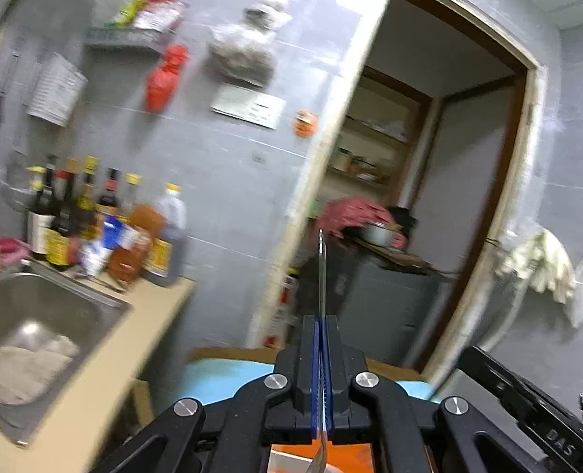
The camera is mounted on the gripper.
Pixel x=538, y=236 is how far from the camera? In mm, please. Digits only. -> 680
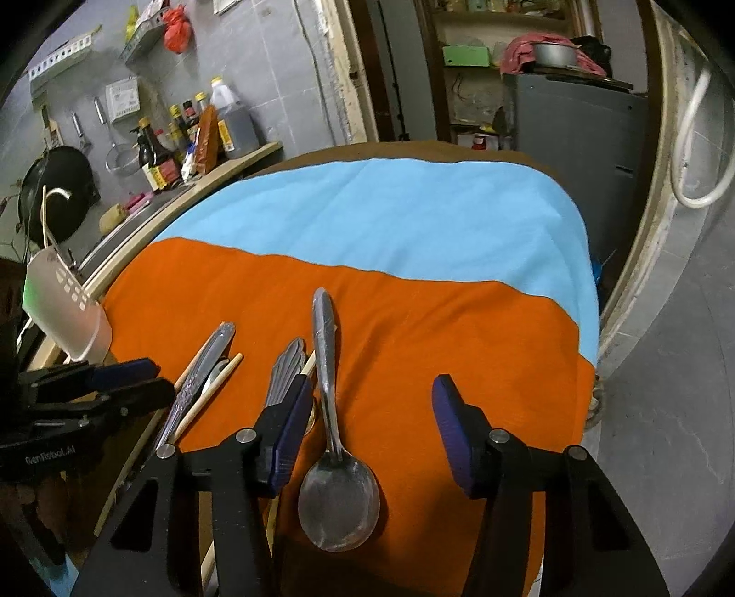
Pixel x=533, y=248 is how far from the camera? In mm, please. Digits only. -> 158
